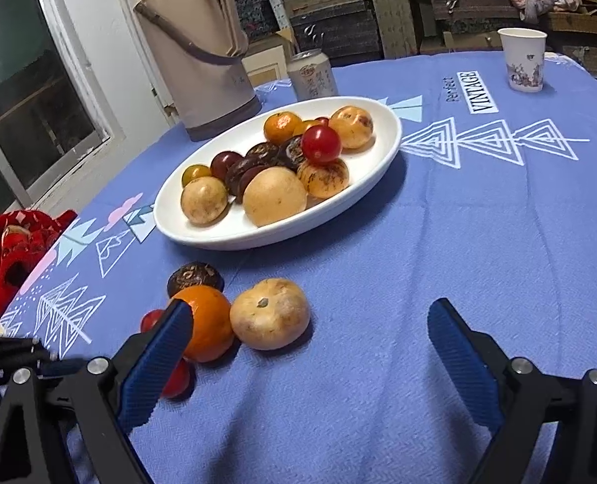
Input: For this image, is point 519,188 less than 8.2 cm away from the camera?
Output: no
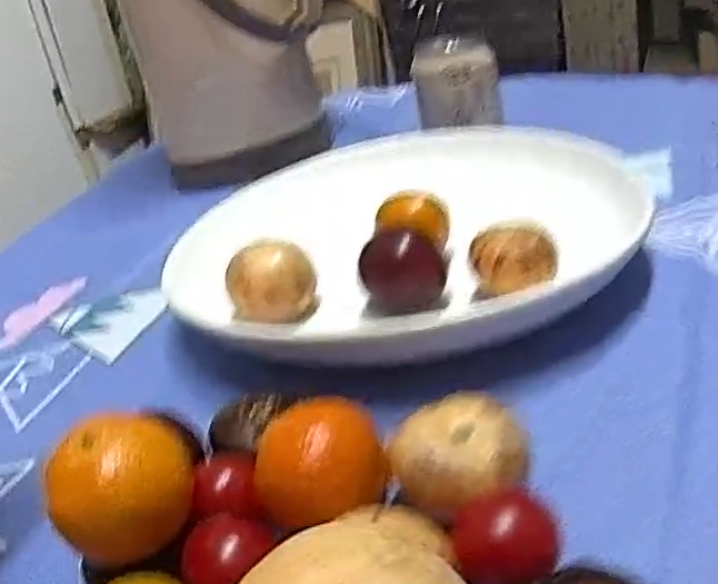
Input: For this image, is point 684,9 less than 200 cm away from the camera?
Output: yes
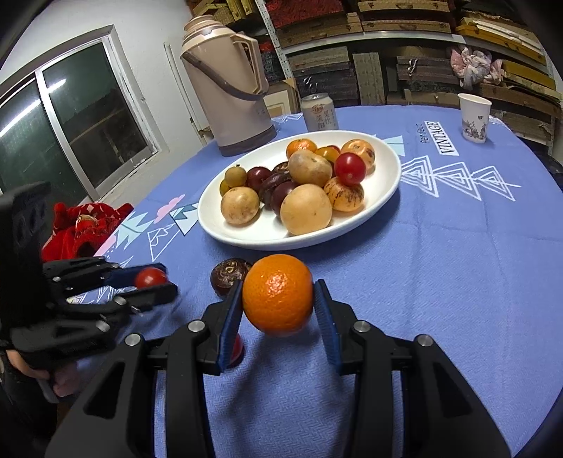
Input: For this image, is point 92,238 less than 40 cm away from the camera?
Output: no
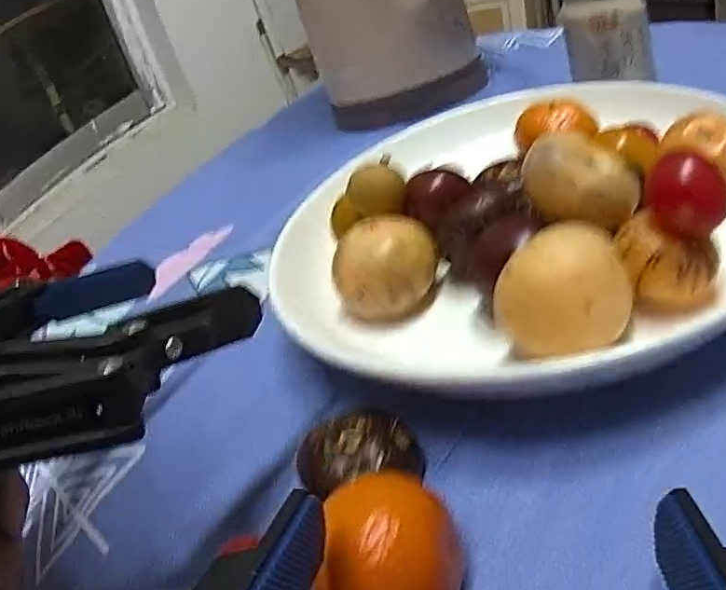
Input: For this image, is point 9,499 less than 7 cm away from the camera?
Output: no
